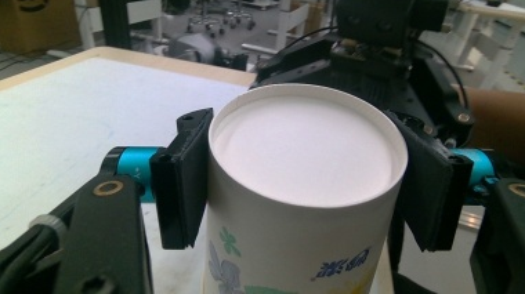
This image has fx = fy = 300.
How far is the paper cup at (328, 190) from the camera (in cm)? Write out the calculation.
True size ≈ 5.1 cm
Edges: (208, 187), (397, 192)
Size in the image = sqrt((397 - 208)^2 + (192 - 187)^2) = 189 px
Distance = focal length * true size / size in the image = 300 * 5.1 / 189 = 8.1 cm
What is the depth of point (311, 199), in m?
0.073
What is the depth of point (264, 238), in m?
0.075
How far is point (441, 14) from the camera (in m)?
0.159
